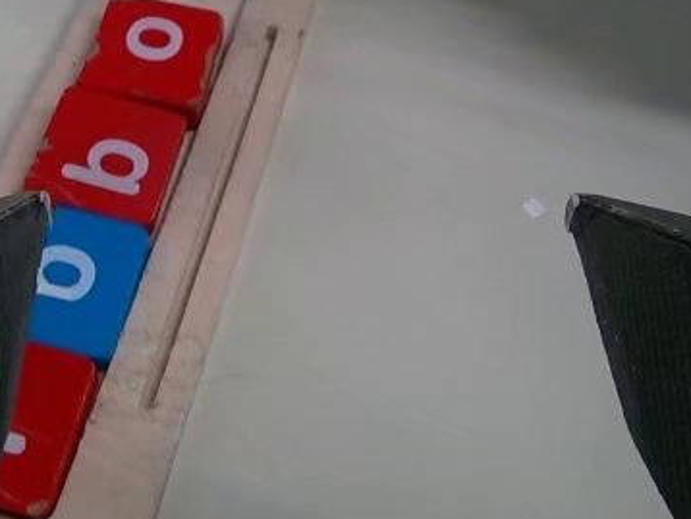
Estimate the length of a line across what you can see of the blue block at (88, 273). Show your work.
Physical size ≈ 2.9 cm
Edge pixels: (66, 347), (106, 216)
Apparent size = √((106 - 66)² + (347 - 216)²) = 137 px
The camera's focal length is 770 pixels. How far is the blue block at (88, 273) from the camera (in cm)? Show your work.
Depth = focal length · physical size / apparent size = 770 · 2.9 / 137 = 16.3 cm
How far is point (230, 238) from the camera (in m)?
0.167
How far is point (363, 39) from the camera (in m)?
0.201
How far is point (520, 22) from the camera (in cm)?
20.9
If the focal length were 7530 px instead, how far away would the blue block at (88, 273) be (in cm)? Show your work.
Depth = focal length · physical size / apparent size = 7530 · 2.9 / 137 = 159.4 cm
